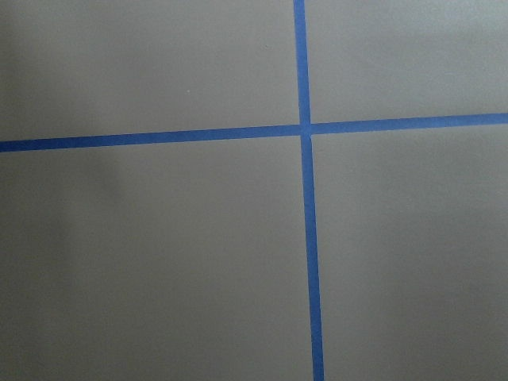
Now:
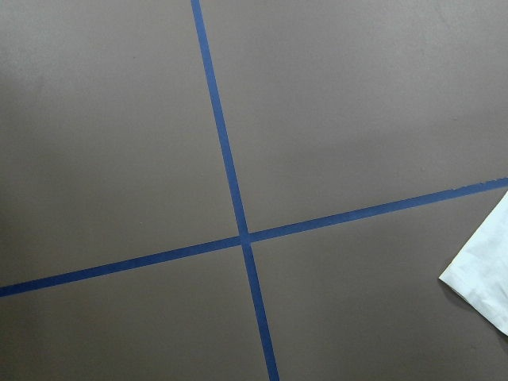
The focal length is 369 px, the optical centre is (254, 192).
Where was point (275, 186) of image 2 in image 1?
[351, 73]
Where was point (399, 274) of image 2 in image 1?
[474, 196]
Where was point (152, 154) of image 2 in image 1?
[212, 12]
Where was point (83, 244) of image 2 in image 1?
[121, 105]
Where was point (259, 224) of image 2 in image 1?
[325, 115]
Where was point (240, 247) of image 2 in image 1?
[298, 137]
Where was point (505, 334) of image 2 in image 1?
out of view
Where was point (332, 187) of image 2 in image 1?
[417, 85]
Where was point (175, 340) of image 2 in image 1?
[212, 226]
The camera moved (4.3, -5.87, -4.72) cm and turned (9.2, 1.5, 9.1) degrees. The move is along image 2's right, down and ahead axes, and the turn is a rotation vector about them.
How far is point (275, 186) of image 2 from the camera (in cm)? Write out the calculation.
In image 1: (351, 73)
Lens distortion: small
Without the rotation = (351, 73) rotated by (-9.2, -1.5, -9.1) degrees = (323, 124)
Parallax in y = 124 - 186 = -62 px
Pixels from centre = 124 - 192 = -68 px
Depth = (focal length * move down - pixels from centre * move ahead) / parallax = (369 * (-5.87) - (-68) * (-4.72)) / (-62) = (-2166.03 - 320.96) / (-62) = -2486.99 / (-62) = 40.1 cm
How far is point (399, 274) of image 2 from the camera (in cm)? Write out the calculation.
In image 1: (474, 196)
Lens distortion: small
Without the rotation = (474, 196) rotated by (-9.2, -1.5, -9.1) degrees = (465, 221)
Parallax in x = 465 - 399 = 66 px
Pixels from centre = 465 - 254 = 211 px
Depth = (focal length * move right - pixels from centre * move ahead) / parallax = (369 * 4.3 - 211 * (-4.72)) / 66 = (1586.7 - (-995.92)) / 66 = 2582.62 / 66 = 39.1 cm
